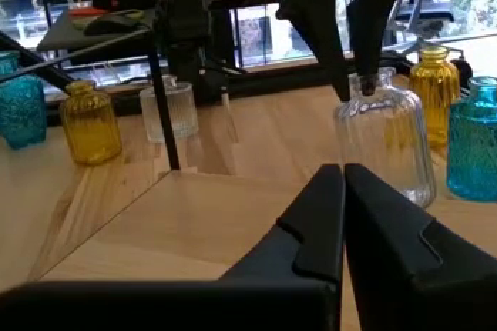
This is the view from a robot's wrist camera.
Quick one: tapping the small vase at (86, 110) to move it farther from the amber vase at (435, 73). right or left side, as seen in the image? right
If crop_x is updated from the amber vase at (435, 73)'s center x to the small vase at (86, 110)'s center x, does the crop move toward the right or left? left
